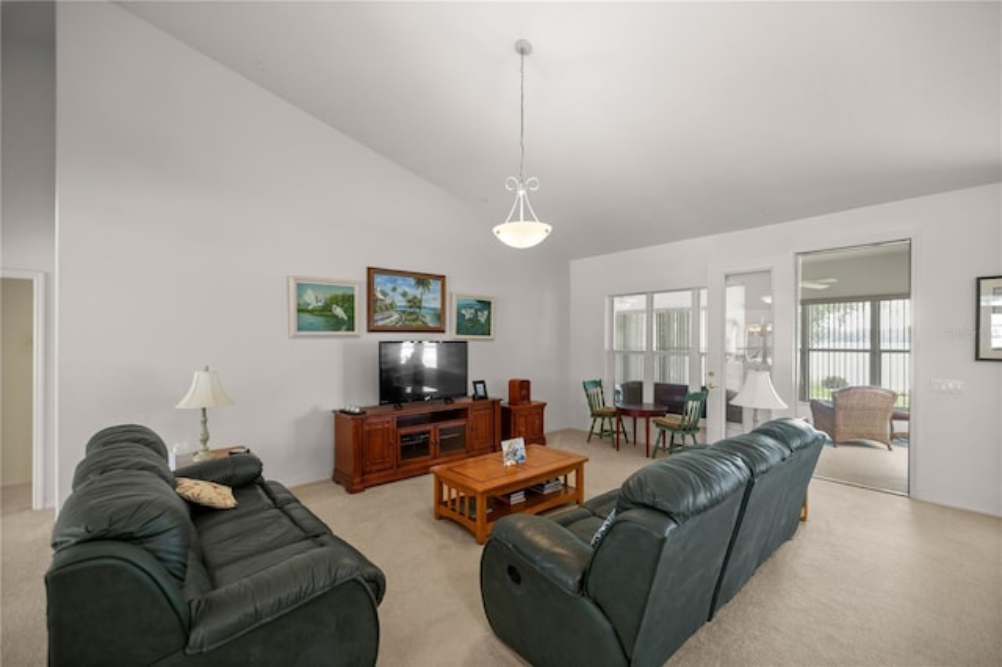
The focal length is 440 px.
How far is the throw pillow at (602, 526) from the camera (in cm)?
169.3
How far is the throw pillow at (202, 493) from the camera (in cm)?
247.3
